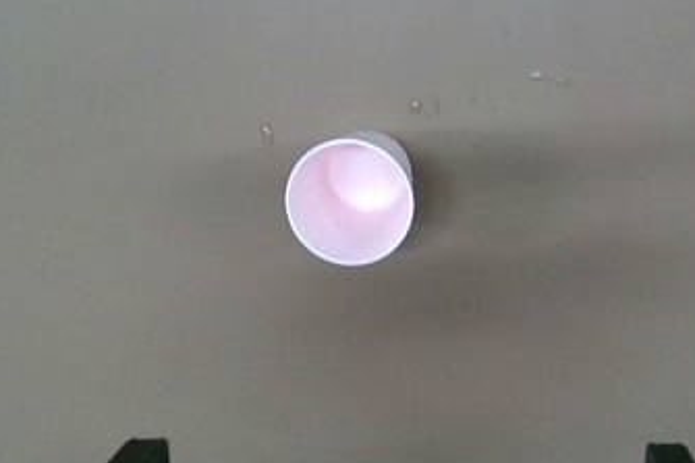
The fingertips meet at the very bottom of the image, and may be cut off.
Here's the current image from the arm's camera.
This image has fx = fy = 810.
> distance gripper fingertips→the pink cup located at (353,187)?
Estimated at 38.0cm.
